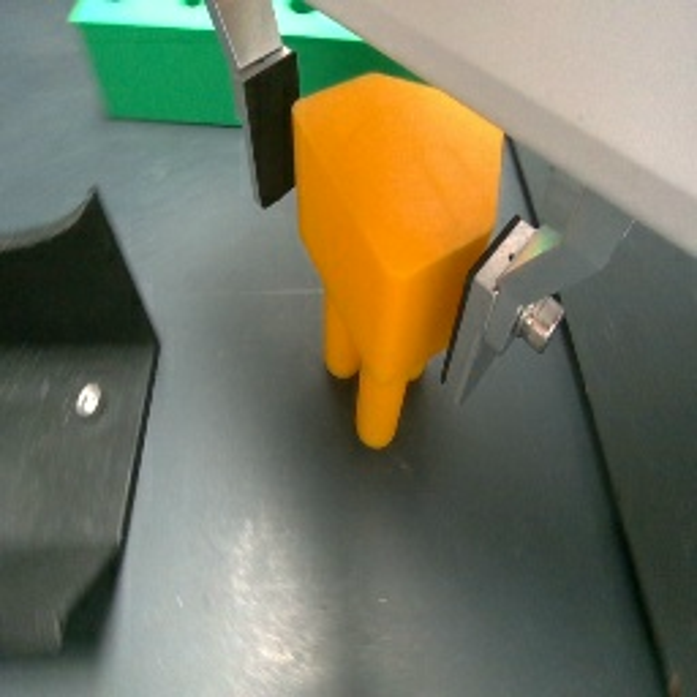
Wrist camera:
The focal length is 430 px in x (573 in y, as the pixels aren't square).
- Of the spot at pixel x=505, y=213 and the spot at pixel x=213, y=352, which has the smaller depth?
- The spot at pixel x=213, y=352
- So how far away from us is the spot at pixel x=276, y=352 in this picture?
- 21.3 cm
- Estimate the distance between the camera and the spot at pixel x=129, y=657.
- 15.5 cm
- camera to the spot at pixel x=303, y=55 distance pls
- 25.5 cm
